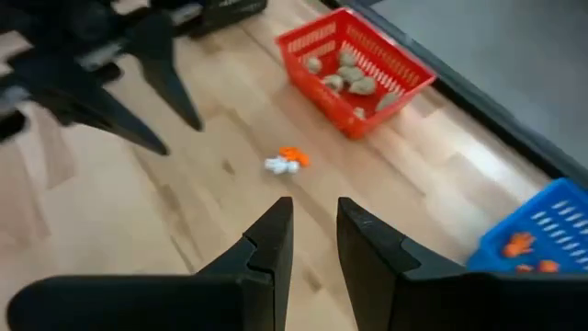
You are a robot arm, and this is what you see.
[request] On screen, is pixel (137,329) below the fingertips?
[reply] yes
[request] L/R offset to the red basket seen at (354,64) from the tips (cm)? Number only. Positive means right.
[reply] 6.8
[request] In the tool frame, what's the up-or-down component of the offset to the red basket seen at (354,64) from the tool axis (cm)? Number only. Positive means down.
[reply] -4.0
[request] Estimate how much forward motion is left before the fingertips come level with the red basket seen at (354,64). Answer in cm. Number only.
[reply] 31.1
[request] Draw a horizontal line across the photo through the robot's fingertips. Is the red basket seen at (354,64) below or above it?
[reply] above
